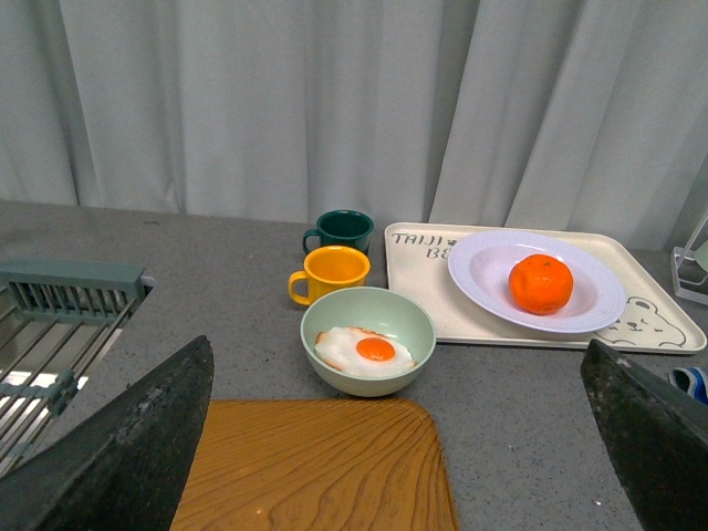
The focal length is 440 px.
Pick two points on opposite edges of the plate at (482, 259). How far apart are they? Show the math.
True size ≈ 22.5 cm
Edge pixels: (449, 256), (624, 306)
Size in the image = √((624 - 449)² + (306 - 256)²) = 182 px
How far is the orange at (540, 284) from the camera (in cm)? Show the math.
True size ≈ 7.5 cm
Edge pixels: (540, 254), (540, 314)
Size in the image = 314 - 254 = 60 px
Distance = focal length × true size / size in the image = 440 × 7.5 / 60 = 55.0 cm
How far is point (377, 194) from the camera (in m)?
0.69
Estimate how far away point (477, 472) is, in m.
0.37
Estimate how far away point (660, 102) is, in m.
0.59
